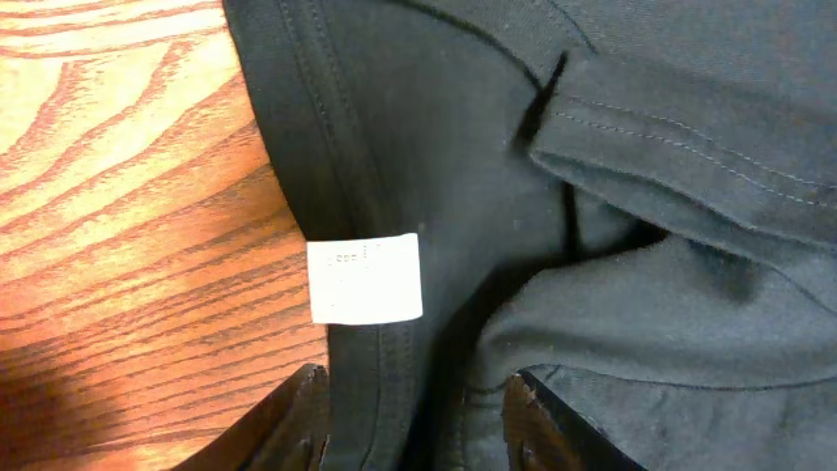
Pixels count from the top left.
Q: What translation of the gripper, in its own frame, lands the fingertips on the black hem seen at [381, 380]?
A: Left 0.012 m; down 0.029 m; forward 0.032 m.
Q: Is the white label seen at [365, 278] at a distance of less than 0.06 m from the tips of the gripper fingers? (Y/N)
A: Y.
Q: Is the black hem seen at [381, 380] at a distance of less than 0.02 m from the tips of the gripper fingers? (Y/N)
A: N.
